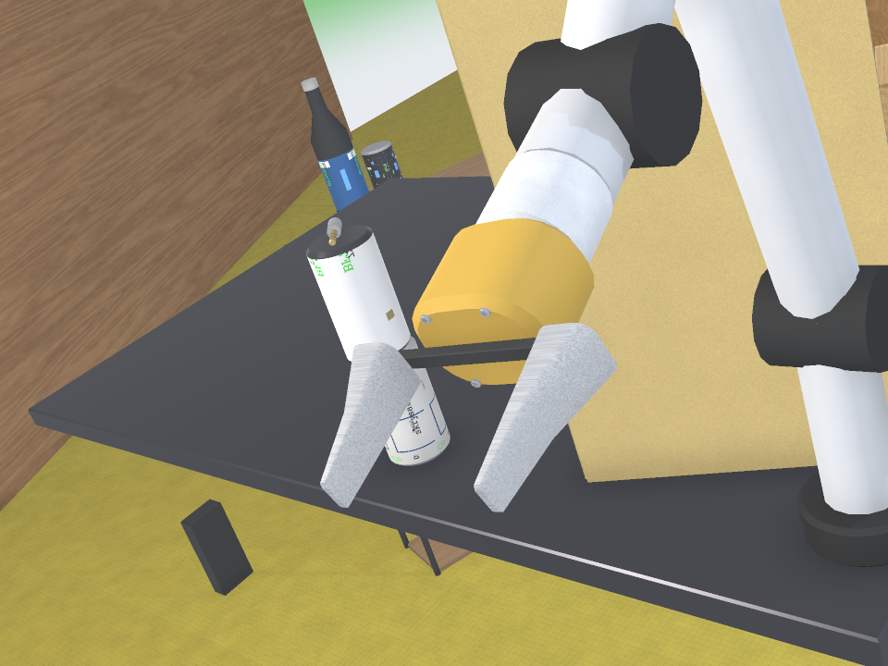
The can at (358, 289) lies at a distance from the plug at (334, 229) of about 61 mm.
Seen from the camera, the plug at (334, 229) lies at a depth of 1065 mm.
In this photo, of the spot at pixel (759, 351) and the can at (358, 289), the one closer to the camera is the spot at pixel (759, 351).
